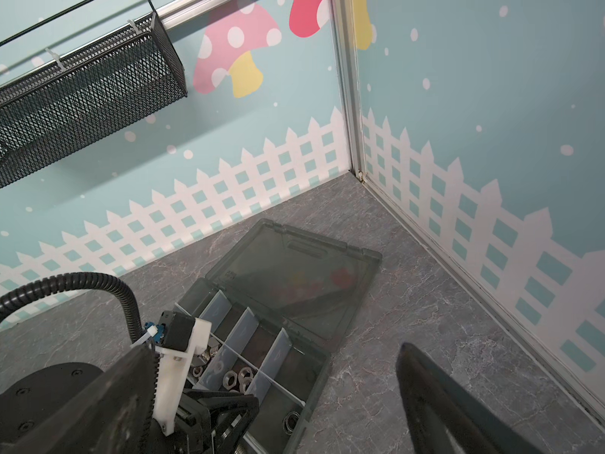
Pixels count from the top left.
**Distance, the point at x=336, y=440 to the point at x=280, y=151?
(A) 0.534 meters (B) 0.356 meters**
(A)

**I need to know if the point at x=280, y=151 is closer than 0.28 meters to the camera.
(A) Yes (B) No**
(B)

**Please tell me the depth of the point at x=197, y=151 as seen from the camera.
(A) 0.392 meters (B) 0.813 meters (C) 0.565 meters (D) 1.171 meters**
(C)

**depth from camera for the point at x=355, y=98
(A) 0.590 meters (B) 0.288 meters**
(A)

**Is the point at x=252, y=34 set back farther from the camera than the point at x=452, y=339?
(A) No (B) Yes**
(B)

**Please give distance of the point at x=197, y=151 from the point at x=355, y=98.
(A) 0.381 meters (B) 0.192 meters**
(A)

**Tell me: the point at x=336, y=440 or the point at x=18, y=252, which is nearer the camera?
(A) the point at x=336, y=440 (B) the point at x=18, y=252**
(A)

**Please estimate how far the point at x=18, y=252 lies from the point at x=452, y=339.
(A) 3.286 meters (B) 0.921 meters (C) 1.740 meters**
(B)

